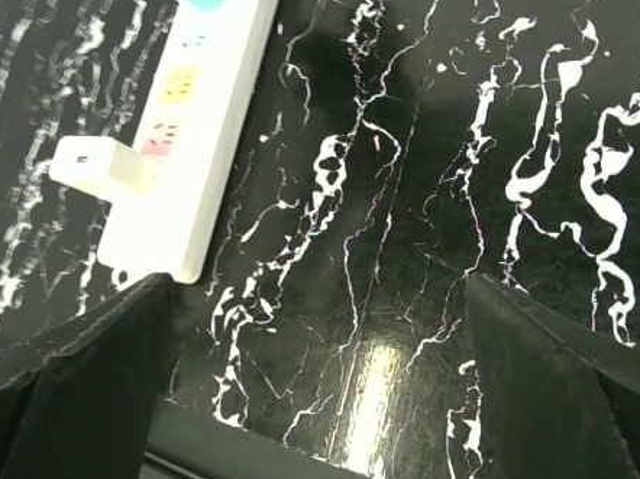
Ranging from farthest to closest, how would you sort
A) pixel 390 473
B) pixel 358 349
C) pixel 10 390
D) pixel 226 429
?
pixel 226 429 > pixel 358 349 > pixel 390 473 > pixel 10 390

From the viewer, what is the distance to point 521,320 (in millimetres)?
110

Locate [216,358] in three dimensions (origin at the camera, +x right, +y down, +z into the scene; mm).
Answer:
(-69, 79, 384)

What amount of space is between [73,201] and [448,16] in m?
0.344

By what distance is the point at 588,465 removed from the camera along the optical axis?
84mm

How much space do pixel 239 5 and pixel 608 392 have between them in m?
0.417

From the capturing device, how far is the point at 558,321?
0.109m

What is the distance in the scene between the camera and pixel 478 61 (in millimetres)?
359

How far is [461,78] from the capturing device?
362mm

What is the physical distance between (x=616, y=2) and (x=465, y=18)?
0.091 m

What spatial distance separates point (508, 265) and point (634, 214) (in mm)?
70

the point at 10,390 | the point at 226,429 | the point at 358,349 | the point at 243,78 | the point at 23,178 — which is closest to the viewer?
the point at 10,390

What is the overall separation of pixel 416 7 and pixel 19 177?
396 millimetres

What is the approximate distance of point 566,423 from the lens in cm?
9.0

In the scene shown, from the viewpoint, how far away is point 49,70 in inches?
22.21

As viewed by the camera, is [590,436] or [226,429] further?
[226,429]

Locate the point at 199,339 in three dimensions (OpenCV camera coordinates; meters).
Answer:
(-0.083, 0.069, 0.395)

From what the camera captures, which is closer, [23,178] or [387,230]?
[387,230]

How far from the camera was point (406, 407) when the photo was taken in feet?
1.053

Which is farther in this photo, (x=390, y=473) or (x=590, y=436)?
(x=390, y=473)

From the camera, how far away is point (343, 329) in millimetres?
350

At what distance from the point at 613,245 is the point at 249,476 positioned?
0.252 metres

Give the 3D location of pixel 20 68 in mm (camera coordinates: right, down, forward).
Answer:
(-315, -180, 588)
